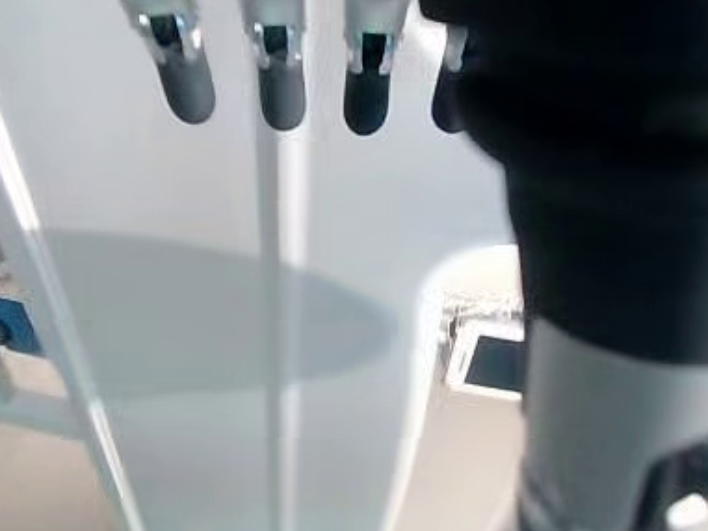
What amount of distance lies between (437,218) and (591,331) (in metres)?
0.17

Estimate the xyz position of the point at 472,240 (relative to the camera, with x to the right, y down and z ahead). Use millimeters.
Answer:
(48, -10, 236)

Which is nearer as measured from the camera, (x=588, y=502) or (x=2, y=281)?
(x=588, y=502)

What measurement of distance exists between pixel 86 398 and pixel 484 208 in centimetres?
26.9

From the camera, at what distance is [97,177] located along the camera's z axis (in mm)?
260

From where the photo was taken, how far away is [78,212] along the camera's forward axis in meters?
0.27

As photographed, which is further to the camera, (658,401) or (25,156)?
(25,156)

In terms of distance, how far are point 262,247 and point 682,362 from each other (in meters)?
0.21

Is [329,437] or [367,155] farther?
[329,437]

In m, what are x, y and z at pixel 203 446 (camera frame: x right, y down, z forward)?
(-0.094, 0.114, 0.356)

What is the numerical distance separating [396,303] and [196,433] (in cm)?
17.1

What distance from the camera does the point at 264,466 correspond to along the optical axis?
353mm

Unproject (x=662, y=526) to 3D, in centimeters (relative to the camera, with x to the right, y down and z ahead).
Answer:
(4.5, 3.8, 8.3)

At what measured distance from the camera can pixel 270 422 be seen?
1.067ft

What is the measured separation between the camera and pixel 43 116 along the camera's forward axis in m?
0.25

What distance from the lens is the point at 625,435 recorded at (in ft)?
0.24

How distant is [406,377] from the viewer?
28.3 centimetres

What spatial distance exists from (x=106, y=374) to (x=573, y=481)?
0.31 metres

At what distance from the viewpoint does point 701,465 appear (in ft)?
0.25

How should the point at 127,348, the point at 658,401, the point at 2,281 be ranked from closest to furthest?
the point at 658,401
the point at 127,348
the point at 2,281

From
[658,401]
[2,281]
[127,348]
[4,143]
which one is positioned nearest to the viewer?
[658,401]

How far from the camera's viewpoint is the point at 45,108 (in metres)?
0.25

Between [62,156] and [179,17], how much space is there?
0.16m
